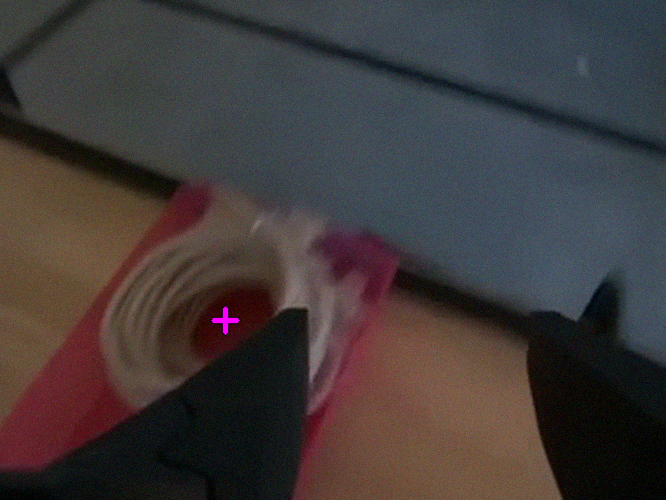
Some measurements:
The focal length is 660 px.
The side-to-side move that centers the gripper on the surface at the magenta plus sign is 5 in left.
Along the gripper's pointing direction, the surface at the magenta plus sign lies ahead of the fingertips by 14 in.
